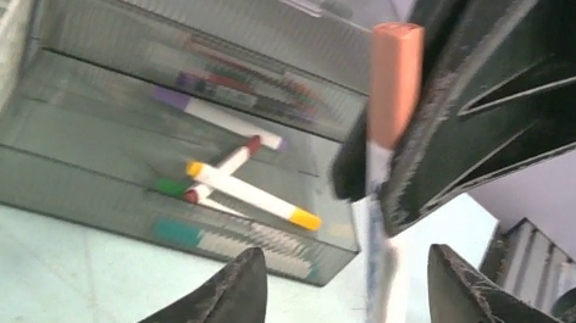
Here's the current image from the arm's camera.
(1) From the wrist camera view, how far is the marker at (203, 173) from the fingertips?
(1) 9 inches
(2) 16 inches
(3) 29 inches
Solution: 1
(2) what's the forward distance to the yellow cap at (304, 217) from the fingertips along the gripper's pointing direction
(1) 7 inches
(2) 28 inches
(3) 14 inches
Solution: 1
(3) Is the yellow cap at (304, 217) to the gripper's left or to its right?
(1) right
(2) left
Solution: 2
